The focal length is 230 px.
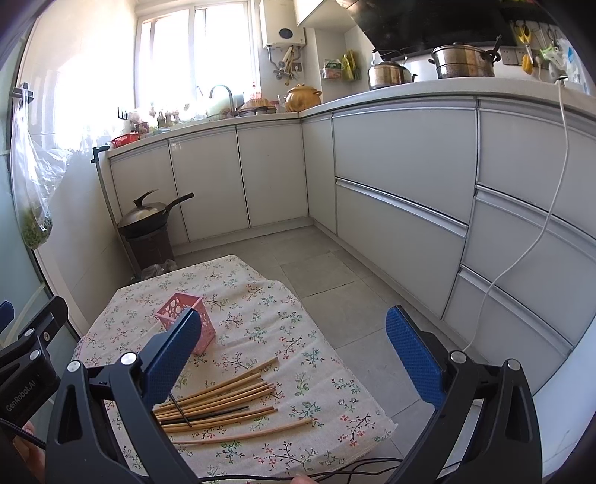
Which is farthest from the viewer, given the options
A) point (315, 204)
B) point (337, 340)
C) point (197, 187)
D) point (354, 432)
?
point (315, 204)

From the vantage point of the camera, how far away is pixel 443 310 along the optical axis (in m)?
0.587

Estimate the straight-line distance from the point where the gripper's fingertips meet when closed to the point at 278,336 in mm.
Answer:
331

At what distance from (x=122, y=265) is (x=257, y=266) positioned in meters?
0.785

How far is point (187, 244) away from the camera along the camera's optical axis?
1349 mm

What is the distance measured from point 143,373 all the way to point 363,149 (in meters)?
0.908

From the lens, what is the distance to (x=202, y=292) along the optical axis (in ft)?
1.843

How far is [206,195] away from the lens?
126.7 cm

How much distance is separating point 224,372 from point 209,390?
4.7cm

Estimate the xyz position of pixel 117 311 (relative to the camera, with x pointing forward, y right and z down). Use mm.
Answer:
(491, -504, 188)

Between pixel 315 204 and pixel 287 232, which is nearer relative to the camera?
pixel 315 204

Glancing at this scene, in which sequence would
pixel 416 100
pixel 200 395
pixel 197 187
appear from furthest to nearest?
pixel 197 187
pixel 416 100
pixel 200 395

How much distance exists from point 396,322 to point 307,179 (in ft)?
4.582

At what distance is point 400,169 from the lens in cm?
64.4

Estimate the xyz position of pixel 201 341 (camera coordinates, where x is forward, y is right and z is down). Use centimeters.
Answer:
(39.2, -17.9, 18.5)

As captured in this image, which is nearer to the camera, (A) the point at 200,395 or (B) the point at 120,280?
(A) the point at 200,395

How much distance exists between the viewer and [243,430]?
250mm

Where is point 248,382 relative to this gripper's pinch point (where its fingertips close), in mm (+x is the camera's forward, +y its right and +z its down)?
(203, -77, 194)

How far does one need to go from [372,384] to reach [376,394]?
36 mm

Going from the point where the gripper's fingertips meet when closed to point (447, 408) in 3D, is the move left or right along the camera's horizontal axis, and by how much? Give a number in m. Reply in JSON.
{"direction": "right", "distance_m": 0.044}

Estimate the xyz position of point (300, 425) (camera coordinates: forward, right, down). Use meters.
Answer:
(0.256, 0.010, 0.259)

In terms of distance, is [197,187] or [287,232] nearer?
[197,187]

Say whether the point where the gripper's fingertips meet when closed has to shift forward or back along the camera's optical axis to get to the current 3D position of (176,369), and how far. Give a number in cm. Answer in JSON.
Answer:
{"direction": "back", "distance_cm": 5.0}

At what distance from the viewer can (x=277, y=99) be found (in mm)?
1592

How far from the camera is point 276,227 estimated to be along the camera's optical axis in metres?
1.519

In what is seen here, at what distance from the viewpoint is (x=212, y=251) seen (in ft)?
4.543

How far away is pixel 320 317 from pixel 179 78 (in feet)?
6.628
